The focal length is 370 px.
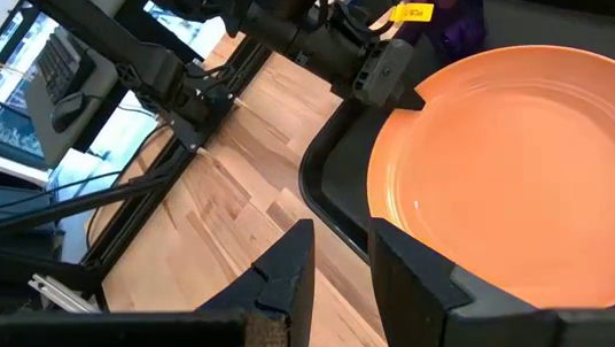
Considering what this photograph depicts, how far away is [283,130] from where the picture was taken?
0.564 m

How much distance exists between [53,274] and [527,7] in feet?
2.601

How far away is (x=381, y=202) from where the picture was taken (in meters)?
0.389

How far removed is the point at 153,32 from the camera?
89.6 cm

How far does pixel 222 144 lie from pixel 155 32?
449 millimetres

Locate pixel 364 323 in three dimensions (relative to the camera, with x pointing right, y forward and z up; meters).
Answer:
(0.059, 0.383, -0.154)

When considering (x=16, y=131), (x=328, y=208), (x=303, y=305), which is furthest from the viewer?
(x=16, y=131)

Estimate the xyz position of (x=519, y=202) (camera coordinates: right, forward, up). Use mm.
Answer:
(195, 339, -27)

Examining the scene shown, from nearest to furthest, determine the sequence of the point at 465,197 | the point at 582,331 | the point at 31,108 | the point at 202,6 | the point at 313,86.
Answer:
the point at 582,331 → the point at 202,6 → the point at 465,197 → the point at 313,86 → the point at 31,108

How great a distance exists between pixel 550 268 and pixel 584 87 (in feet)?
0.550

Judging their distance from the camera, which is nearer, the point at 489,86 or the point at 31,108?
the point at 489,86

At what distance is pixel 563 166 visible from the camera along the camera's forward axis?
1.080ft

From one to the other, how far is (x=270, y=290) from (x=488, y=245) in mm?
327

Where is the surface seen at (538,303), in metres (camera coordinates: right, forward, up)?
(0.174, 0.276, -0.098)

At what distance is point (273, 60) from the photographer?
65.2 centimetres

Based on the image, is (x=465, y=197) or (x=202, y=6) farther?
(x=465, y=197)

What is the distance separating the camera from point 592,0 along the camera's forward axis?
0.361m

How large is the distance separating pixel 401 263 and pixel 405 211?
1.055 ft

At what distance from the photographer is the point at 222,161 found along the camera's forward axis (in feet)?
2.038

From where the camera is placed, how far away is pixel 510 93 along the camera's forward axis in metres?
0.379

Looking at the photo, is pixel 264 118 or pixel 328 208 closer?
pixel 328 208

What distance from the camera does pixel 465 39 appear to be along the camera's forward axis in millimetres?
405

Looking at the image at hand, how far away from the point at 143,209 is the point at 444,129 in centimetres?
52.8
